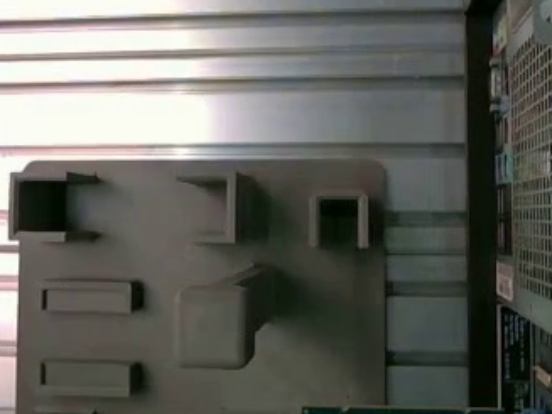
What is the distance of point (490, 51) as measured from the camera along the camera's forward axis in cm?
35.4

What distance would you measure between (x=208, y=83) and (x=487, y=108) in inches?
6.33

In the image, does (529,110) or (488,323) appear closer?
(529,110)

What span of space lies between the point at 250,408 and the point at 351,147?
15.9 centimetres

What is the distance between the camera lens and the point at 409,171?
378 mm

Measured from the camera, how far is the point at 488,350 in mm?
354

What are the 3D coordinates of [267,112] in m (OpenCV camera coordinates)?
(-0.005, -0.056, 0.391)

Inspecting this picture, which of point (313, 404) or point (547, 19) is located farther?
point (313, 404)

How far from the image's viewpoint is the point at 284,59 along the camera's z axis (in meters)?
0.390

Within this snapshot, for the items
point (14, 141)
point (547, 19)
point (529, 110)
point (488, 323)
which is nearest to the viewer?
point (547, 19)

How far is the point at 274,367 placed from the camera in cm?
38.4

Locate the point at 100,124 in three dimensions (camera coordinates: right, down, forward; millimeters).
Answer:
(-106, -50, 408)

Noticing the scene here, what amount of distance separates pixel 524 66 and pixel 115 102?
237 millimetres

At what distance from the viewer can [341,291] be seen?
380 millimetres

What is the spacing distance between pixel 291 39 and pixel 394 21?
2.39 inches

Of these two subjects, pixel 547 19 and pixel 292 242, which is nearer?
pixel 547 19

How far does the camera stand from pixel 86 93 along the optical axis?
40.9 cm

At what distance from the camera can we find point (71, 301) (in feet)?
1.292

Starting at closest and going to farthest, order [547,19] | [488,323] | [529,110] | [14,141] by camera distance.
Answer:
[547,19]
[529,110]
[488,323]
[14,141]

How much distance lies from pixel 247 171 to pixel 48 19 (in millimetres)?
159

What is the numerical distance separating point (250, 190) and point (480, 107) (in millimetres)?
134

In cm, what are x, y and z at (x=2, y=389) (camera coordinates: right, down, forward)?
(-16.5, 11.0, 41.2)

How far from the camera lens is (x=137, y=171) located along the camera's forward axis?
15.67 inches
